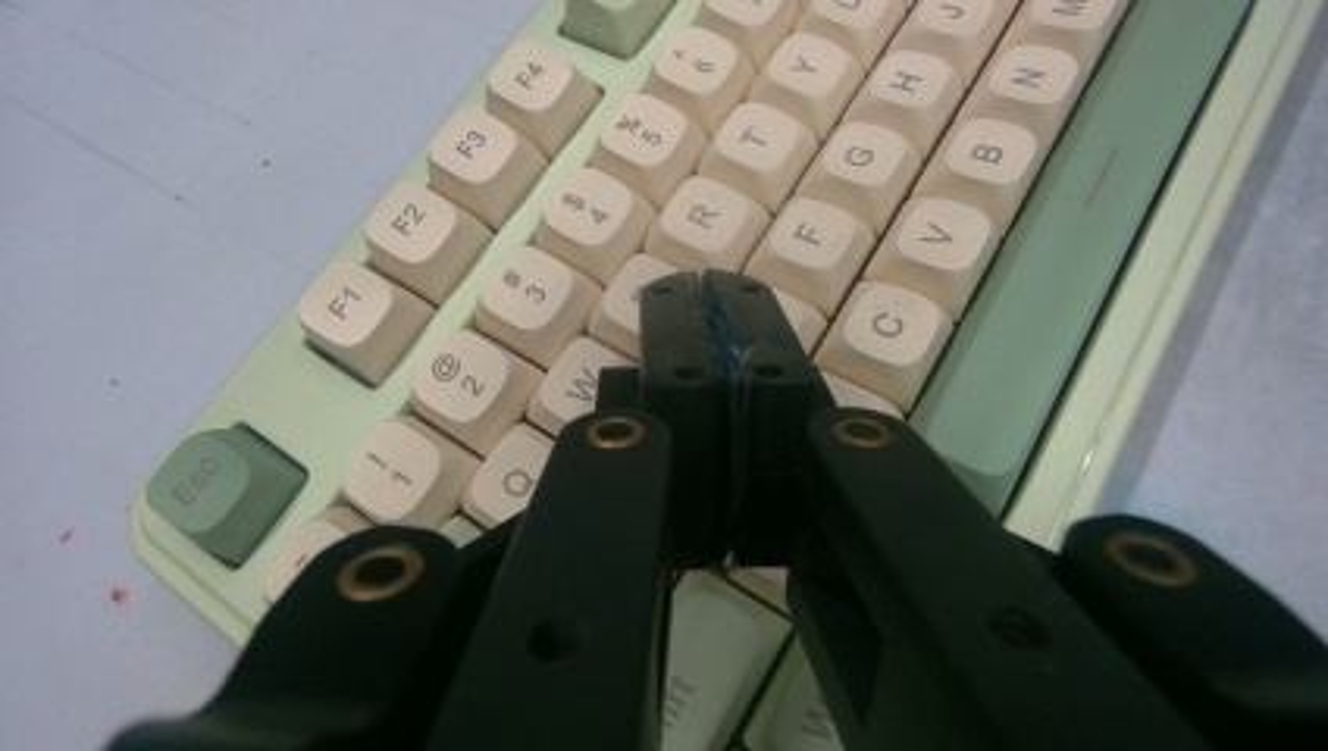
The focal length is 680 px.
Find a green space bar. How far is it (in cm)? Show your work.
Position in the image: (1025, 330)
Edges: (1026, 209), (1124, 258)
Size in the image = sqrt((1124 - 1026)^2 + (258 - 209)^2) = 110 px
Actual size ≈ 1.7 cm
Depth = focal length * actual size / size in the image = 680 * 1.7 / 110 = 10.5 cm
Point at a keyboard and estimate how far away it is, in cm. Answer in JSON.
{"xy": [956, 164], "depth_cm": 11.8}
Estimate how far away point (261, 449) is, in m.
0.119
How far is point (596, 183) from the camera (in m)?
0.124
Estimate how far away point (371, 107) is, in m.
0.197
